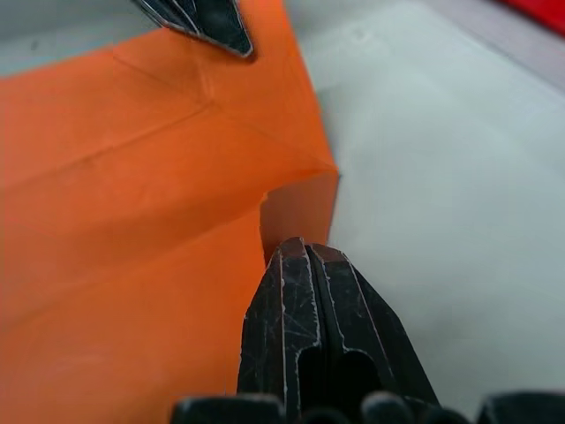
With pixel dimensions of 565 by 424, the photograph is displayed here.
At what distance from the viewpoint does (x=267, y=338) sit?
61mm

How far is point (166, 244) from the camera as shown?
111 millimetres

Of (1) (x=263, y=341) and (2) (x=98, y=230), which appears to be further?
(2) (x=98, y=230)

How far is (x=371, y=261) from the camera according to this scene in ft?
0.419

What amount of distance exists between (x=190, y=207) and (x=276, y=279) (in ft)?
0.179

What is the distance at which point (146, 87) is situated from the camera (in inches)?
5.36

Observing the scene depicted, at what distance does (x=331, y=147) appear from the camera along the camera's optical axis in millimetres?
144

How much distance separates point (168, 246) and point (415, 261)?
8.8 centimetres

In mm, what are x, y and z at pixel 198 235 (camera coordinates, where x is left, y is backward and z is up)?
(27, -112, -8)

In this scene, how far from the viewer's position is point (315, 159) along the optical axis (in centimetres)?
13.8

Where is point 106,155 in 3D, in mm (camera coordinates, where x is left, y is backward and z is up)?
(64, -125, 19)

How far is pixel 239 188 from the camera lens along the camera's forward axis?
119mm

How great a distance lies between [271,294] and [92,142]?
0.099 meters

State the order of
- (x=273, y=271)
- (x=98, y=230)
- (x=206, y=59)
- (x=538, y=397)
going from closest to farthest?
(x=538, y=397)
(x=273, y=271)
(x=98, y=230)
(x=206, y=59)

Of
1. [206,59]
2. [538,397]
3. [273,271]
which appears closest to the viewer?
[538,397]

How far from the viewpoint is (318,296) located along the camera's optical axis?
0.068 metres

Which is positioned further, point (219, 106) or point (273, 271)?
point (219, 106)

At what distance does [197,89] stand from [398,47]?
0.417ft

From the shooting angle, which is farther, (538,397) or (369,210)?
(369,210)

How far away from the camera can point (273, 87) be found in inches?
5.66

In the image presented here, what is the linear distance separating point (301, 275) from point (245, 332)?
0.053 feet

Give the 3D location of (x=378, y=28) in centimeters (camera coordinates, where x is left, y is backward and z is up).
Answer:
(-5.8, -20.7, 10.9)
